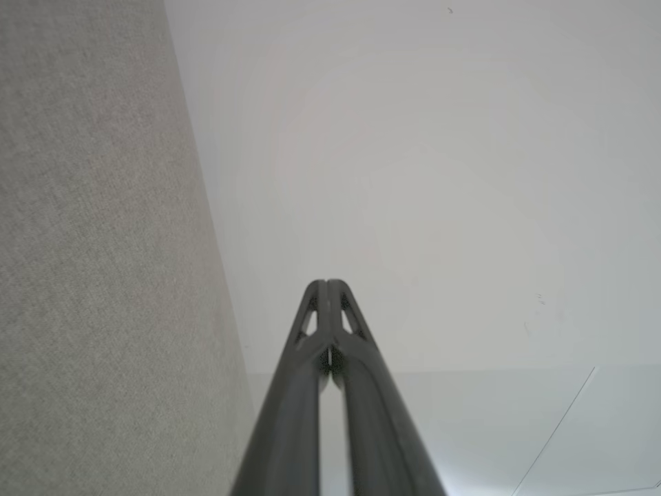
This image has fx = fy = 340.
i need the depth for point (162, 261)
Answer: 10.8in
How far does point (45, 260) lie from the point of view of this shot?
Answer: 6.5in
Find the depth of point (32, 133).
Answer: 6.2in
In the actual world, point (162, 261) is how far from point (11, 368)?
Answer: 5.2in
